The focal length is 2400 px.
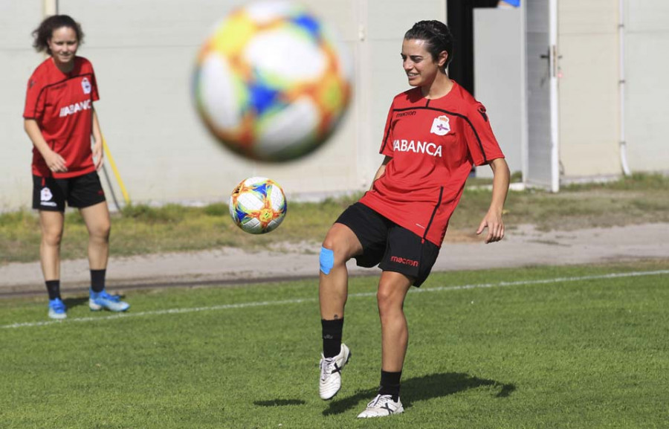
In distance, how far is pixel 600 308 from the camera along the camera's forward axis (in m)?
19.2

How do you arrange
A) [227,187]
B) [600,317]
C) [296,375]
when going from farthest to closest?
[227,187] → [600,317] → [296,375]

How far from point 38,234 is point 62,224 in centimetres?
842

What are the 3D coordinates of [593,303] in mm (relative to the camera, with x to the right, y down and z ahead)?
(2121, 730, 19687)

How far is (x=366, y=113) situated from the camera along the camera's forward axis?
3456 centimetres

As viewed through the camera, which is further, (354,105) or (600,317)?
(354,105)

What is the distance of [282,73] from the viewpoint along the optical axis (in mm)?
17250

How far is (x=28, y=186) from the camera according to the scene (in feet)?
104

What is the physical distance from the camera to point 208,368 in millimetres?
15820

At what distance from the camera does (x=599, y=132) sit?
37.0 m

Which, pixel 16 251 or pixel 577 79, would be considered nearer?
pixel 16 251

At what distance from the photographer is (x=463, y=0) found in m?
45.7

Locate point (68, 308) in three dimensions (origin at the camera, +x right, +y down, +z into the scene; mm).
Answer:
(-2348, 832, 21187)

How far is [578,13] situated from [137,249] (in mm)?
11297

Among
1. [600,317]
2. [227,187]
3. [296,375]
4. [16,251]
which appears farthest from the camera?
[227,187]

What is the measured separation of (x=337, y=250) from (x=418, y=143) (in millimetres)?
748

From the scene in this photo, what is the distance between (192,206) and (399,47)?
406cm

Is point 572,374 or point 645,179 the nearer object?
point 572,374

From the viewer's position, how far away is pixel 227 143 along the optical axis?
16.3 metres

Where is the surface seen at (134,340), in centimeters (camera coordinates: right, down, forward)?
(-149, 94, 1791)

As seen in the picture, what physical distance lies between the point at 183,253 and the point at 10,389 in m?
12.1

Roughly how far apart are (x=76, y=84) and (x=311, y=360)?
4.88m

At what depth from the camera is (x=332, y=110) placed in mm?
17281
